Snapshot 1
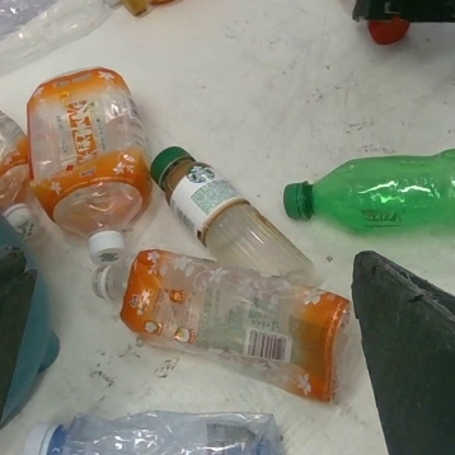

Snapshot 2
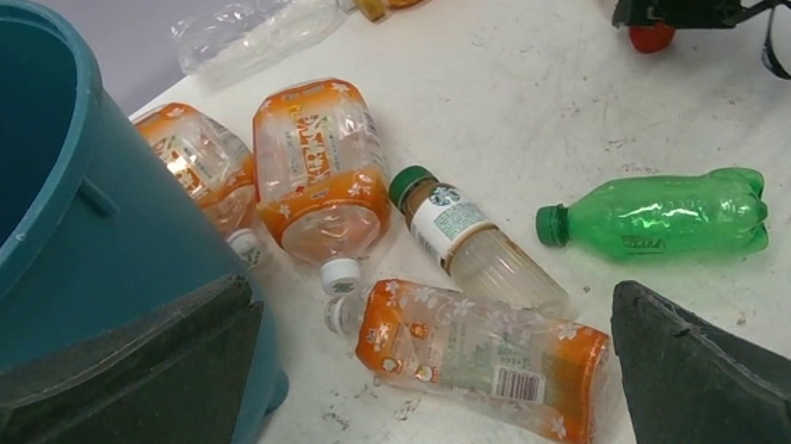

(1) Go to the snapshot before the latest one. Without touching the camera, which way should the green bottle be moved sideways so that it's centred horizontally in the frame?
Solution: left
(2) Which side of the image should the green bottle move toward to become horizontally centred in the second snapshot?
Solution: left
